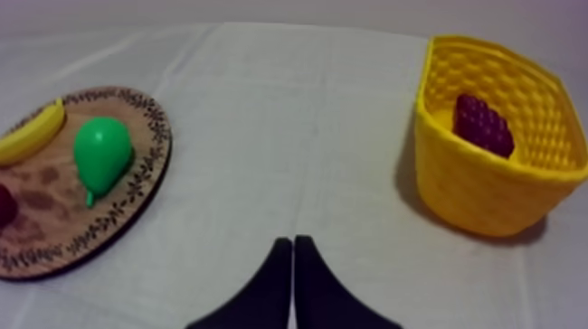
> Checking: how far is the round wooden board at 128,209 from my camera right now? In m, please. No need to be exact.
0.30 m
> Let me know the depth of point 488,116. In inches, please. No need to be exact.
14 in
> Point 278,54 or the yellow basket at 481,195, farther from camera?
Point 278,54
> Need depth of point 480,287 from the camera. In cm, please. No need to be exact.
26 cm
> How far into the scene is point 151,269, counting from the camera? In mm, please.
269 mm
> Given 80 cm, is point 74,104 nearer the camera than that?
Yes
